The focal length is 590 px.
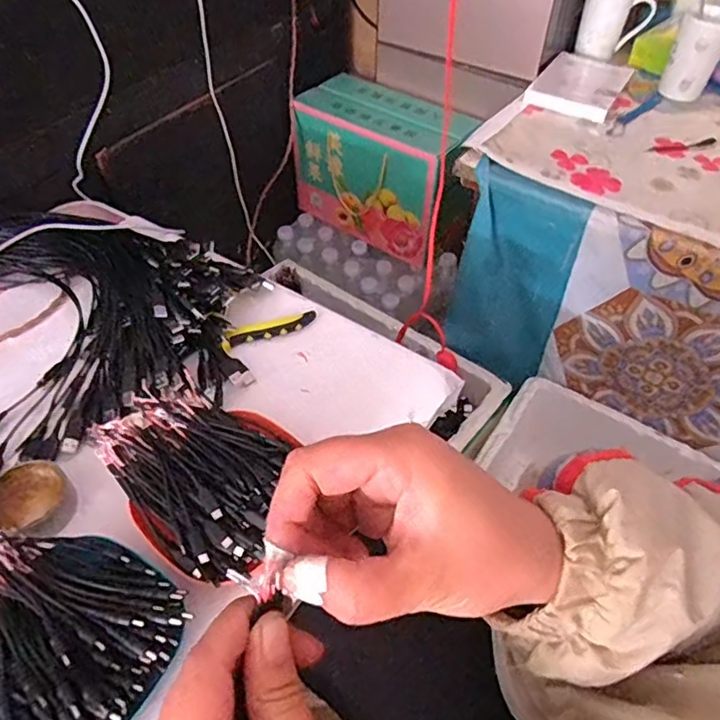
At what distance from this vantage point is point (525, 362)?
0.965 m

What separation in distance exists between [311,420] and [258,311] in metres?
0.145

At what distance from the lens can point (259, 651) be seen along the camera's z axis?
0.218m

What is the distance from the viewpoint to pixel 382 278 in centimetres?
112.9

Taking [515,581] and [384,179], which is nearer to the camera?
[515,581]

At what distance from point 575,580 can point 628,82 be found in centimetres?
95.5

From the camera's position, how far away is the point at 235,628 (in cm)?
21.4

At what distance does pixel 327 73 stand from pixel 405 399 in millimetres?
796

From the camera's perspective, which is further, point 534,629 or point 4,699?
point 4,699

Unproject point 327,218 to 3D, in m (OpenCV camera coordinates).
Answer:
(-0.065, -0.286, 1.193)

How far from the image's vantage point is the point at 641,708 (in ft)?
0.866

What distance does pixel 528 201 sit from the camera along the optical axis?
2.588ft

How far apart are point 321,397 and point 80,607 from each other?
0.268 meters

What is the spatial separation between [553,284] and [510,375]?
0.631ft

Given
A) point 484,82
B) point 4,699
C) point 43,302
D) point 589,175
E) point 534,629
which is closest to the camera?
point 534,629

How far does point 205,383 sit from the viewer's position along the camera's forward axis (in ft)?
1.880

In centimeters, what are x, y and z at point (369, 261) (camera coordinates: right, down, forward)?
(1.9, -19.2, 114.8)

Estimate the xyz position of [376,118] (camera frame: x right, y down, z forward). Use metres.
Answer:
(0.028, -0.419, 1.024)

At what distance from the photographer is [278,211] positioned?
1218mm

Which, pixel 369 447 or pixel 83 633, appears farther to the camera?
pixel 83 633

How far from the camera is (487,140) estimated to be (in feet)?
2.705

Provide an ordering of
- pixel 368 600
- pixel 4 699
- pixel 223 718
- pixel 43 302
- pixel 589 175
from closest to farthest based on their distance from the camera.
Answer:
pixel 223 718
pixel 368 600
pixel 4 699
pixel 43 302
pixel 589 175

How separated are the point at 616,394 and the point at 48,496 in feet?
2.566
